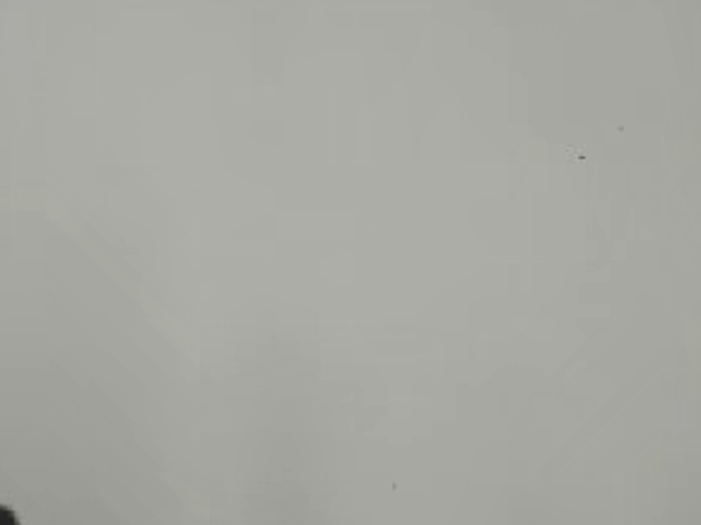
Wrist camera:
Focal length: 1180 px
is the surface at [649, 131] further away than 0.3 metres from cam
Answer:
yes
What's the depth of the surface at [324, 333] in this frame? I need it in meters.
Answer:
approximately 0.430 metres
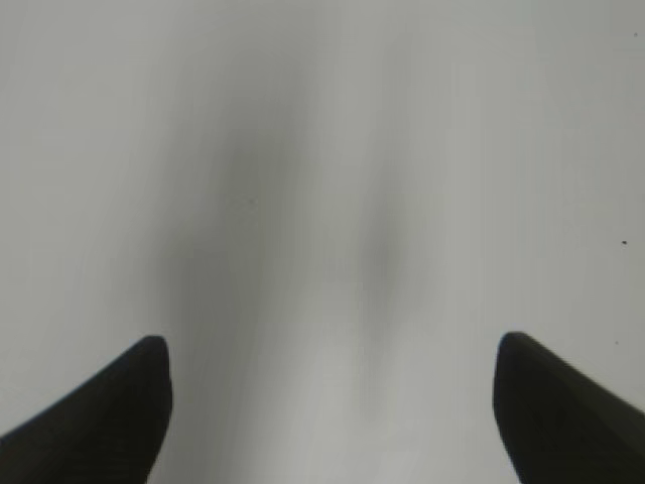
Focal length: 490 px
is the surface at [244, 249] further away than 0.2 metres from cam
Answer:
yes
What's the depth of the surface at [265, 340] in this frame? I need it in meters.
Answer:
approximately 0.274 metres
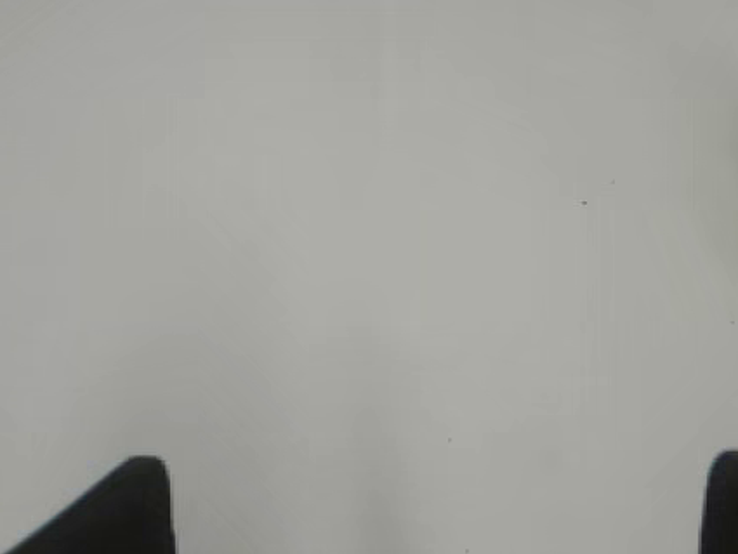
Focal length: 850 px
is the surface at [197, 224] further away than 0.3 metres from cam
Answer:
yes
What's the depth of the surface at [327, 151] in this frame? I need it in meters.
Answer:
approximately 0.523 metres
